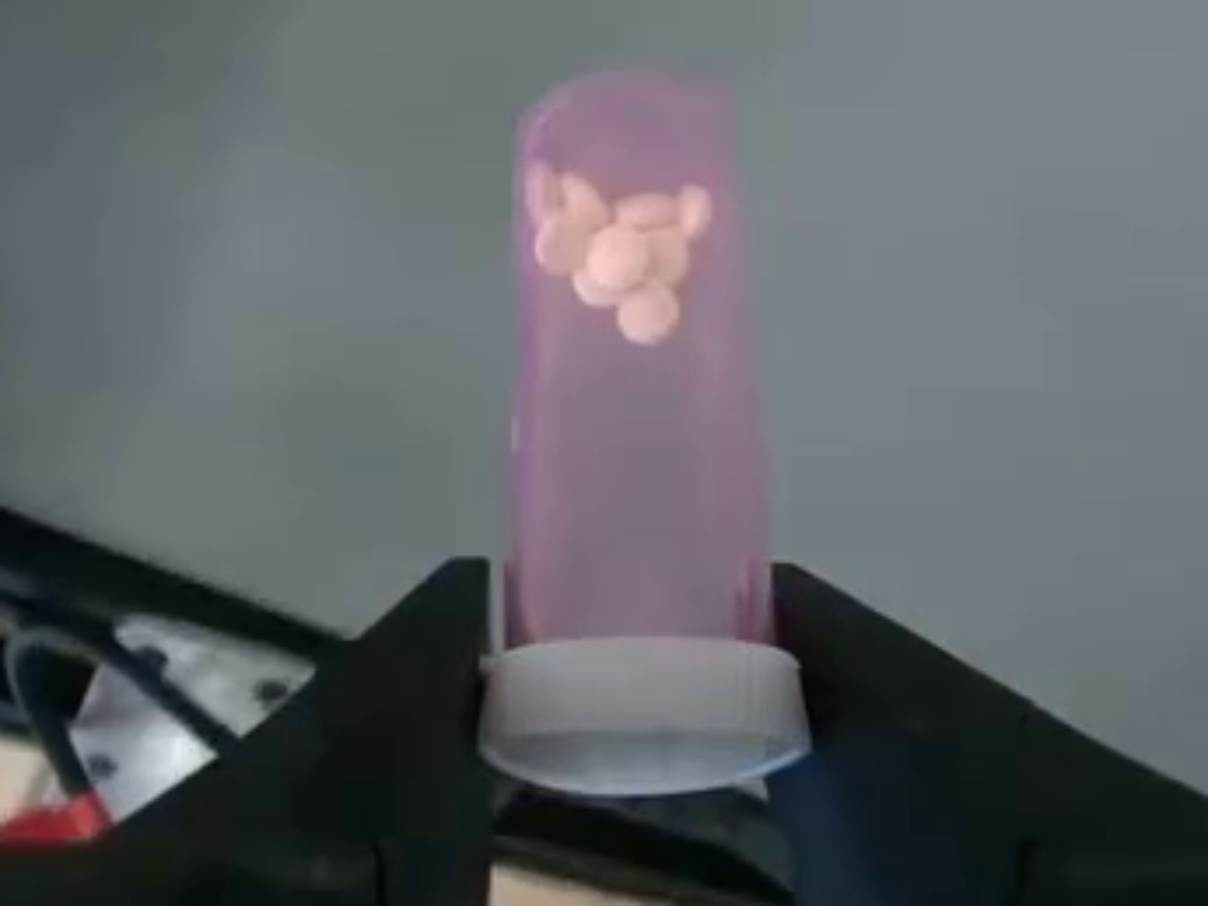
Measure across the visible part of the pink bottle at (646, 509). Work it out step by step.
Actual size ~ 6.5 cm
Edge pixels: (646, 78), (646, 792)
Size in pixels = 792 - 78 = 714 px
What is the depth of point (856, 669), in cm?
8.1
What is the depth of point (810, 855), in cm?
8.7
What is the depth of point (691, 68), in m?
0.199
